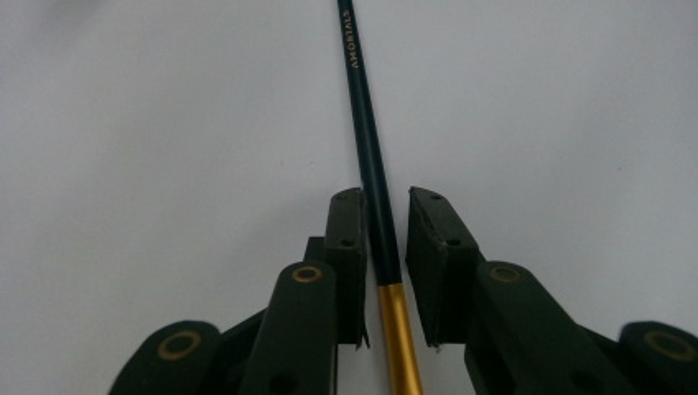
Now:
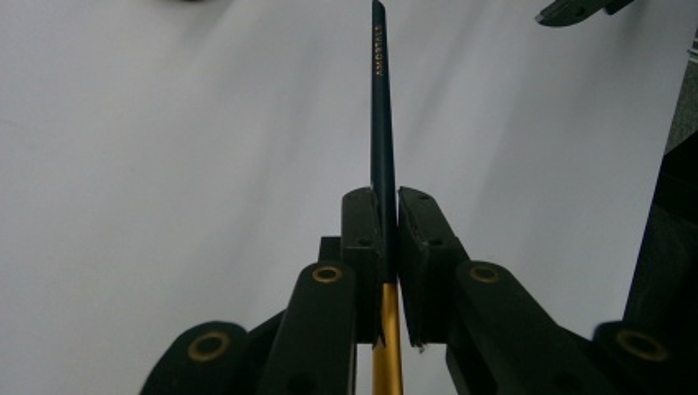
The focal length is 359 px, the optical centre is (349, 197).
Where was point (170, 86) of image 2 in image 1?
[16, 118]
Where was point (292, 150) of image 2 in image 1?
[233, 267]
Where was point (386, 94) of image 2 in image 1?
moved
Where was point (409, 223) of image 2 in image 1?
on the gripper
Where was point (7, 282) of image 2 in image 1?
out of view
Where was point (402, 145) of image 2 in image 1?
hidden
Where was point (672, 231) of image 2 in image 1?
out of view
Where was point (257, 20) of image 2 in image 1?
out of view
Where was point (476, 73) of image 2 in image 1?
[592, 128]
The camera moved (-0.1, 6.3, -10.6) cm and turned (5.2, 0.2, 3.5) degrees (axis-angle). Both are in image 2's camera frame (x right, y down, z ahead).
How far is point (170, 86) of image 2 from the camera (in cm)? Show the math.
Same point in image 1: (16, 118)
Lens distortion: small
Without the rotation = (16, 118) rotated by (-5.2, -0.2, -3.5) degrees = (15, 172)
Parallax in x = 15 − 170 = -155 px
Pixels from centre = 15 − 349 = -334 px
Depth = (focal length × move right − pixels from centre × move ahead) ÷ parallax = (359 × (-0.1) − (-334) × (-10.6)) ÷ (-155) = (-35.9 − 3540.4) ÷ (-155) = -3576.3 ÷ (-155) = 23.1 cm
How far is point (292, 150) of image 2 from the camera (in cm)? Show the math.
Same point in image 1: (233, 267)
Lens distortion: small
Without the rotation = (233, 267) rotated by (-5.2, -0.2, -3.5) degrees = (235, 309)
Parallax in y = 309 − 150 = 159 px
Pixels from centre = 309 − 197 = 112 px
Depth = (focal length × move down − pixels from centre × move ahead) ÷ parallax = (359 × 6.3 − 112 × (-10.6)) ÷ 159 = (2261.7 − (-1187.2)) ÷ 159 = 3448.9 ÷ 159 = 21.7 cm
